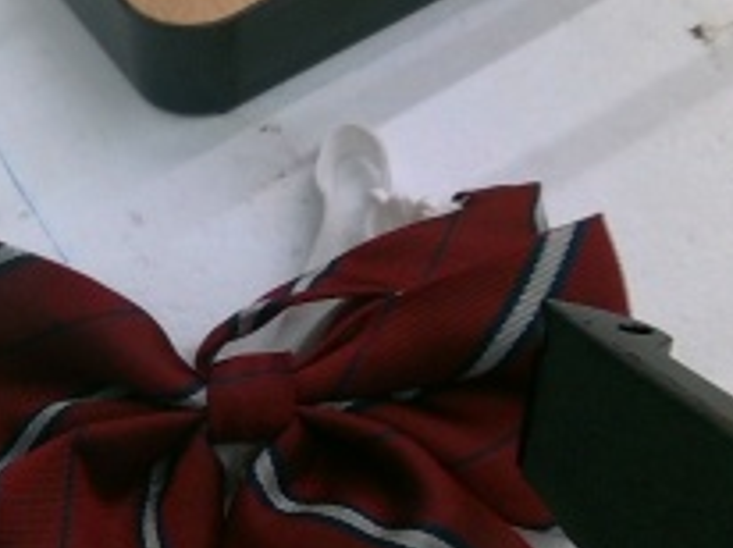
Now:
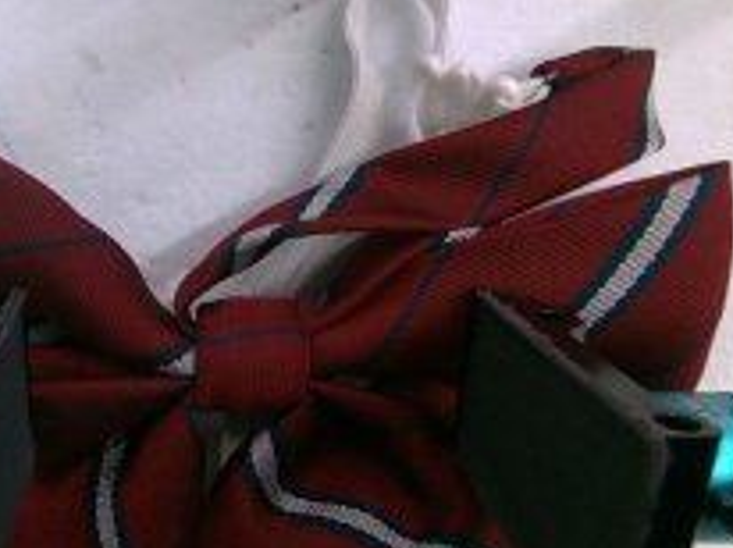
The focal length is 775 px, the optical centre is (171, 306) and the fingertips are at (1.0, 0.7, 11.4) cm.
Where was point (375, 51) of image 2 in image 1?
[341, 198]
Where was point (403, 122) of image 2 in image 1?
[361, 231]
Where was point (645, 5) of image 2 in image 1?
[539, 157]
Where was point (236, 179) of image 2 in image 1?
[244, 290]
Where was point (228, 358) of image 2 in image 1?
[230, 392]
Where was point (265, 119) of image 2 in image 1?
[263, 248]
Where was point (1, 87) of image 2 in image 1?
[72, 239]
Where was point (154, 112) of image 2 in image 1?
[182, 249]
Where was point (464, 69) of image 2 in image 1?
[400, 196]
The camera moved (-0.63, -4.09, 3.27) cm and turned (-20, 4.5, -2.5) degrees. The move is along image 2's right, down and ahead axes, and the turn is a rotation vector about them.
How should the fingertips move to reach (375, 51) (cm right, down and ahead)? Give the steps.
Same point in image 1: (341, 198)
Lens distortion: small
Without the rotation = (341, 198) rotated by (20, -4.5, 2.5) degrees = (305, -93)
Parallax in y = -93 - 51 = -144 px
Pixels from centre = -93 - 306 = -399 px
Depth = (focal length * move down - pixels from centre * move ahead) / parallax = (775 * (-4.09) - (-399) * 3.27) / (-144) = (-3169.75 - (-1304.73)) / (-144) = -1865.02 / (-144) = 13.0 cm
Right of the camera = (x - centre x) * depth / focal length = (375 - 171) * 13.0 / 775 = 3.4 cm
Down from the camera = (y - centre y) * depth / focal length = (51 - 306) * 13.0 / 775 = -4.3 cm
From the fingertips = (right, down, depth) - fingertips = (3.4, -4.3, 13.0) - (1.0, 0.7, 11.4) = (2.4, -5.0, 1.6) cm
Would closing now pinch that exact spot? no
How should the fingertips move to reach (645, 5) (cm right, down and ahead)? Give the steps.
Same point in image 1: (539, 157)
Lens distortion: small
Without the rotation = (539, 157) rotated by (20, -4.5, 2.5) degrees = (523, -128)
Parallax in y = -128 - 5 = -133 px
Pixels from centre = -128 - 306 = -434 px
Depth = (focal length * move down - pixels from centre * move ahead) / parallax = (775 * (-4.09) - (-434) * 3.27) / (-133) = (-3169.75 - (-1419.18)) / (-133) = -1750.57 / (-133) = 13.2 cm
Right of the camera = (x - centre x) * depth / focal length = (645 - 171) * 13.2 / 775 = 8.1 cm
Down from the camera = (y - centre y) * depth / focal length = (5 - 306) * 13.2 / 775 = -5.1 cm
From the fingertips = (right, down, depth) - fingertips = (8.1, -5.1, 13.2) - (1.0, 0.7, 11.4) = (7.1, -5.8, 1.8) cm
Would closing now pinch that exact spot? no
